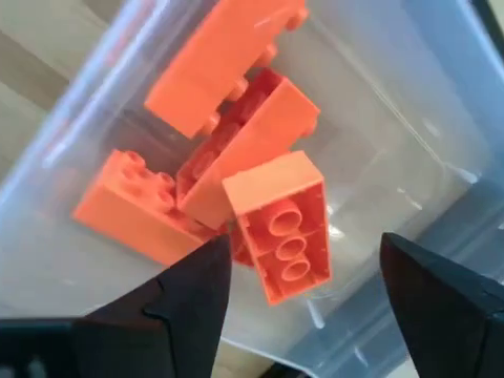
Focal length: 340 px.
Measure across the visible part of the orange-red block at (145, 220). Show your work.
Physical size ≈ 3.4 cm
Opposite edges: (130, 246), (171, 178)
Apparent size = √((171 − 130)² + (246 − 178)²) = 79 px
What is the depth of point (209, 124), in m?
0.122
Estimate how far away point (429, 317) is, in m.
0.077
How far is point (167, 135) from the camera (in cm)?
15.3
